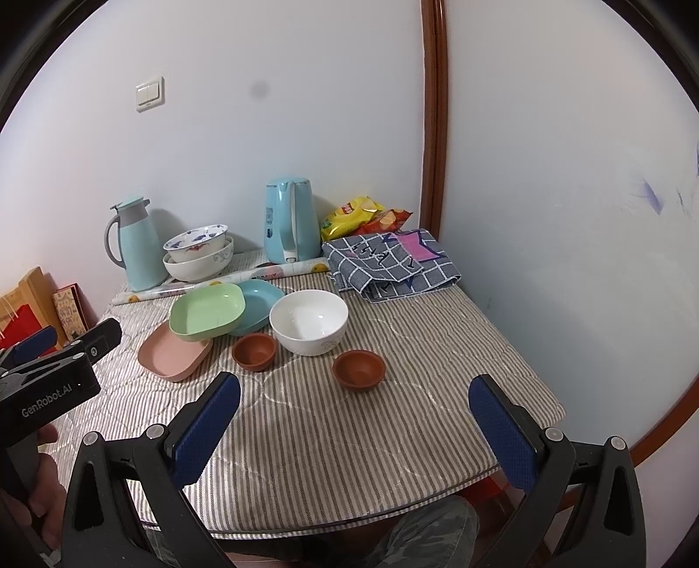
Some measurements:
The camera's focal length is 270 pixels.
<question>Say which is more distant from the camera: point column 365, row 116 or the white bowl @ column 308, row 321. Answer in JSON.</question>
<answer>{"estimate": "point column 365, row 116"}</answer>
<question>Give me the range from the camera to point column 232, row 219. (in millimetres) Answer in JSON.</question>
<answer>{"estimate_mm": 682}</answer>
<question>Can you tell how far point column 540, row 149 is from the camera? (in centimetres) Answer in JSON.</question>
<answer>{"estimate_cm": 37.2}</answer>
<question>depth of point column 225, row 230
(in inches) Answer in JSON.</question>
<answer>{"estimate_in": 24.7}</answer>
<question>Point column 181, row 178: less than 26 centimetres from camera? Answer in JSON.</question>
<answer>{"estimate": false}</answer>
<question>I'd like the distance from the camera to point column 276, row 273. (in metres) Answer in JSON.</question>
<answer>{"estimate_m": 0.589}</answer>
